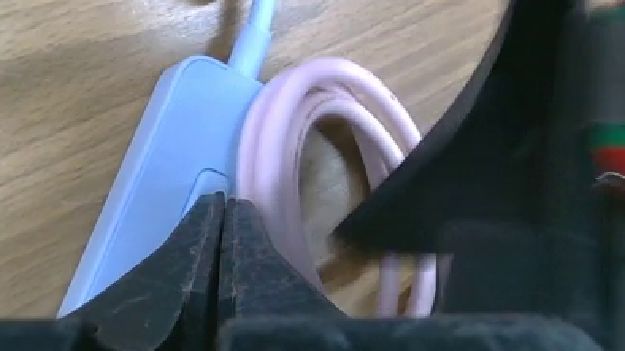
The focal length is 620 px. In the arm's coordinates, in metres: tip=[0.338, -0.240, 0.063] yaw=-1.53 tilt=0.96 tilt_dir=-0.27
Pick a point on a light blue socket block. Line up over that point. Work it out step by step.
Light blue socket block: at (180, 156)
Where the gripper would land: (165, 193)
Error right in the picture ~ -0.005 m, ignoring height (the point only appears right of the landing spot because of the viewpoint)
Error up in the picture ~ 0.012 m
Picture right, in the arm's axes = (cos(yaw), sin(yaw)) = (cos(-1.53), sin(-1.53)) = (0.041, -0.999)
Picture up, in the arm's axes = (-sin(yaw), cos(yaw)) = (0.999, 0.041)
Move = error right * picture right + error up * picture up = -0.005 * (0.041, -0.999) + 0.012 * (0.999, 0.041) = (0.012, 0.005) m
Target = tip + move = (0.338, -0.240) + (0.012, 0.005) = (0.350, -0.235) m
Length of the move = sqrt(0.012**2 + 0.005**2) = 0.013 m
Lined up before moving (within 0.02 m)? 0.013 < 0.02, so yes
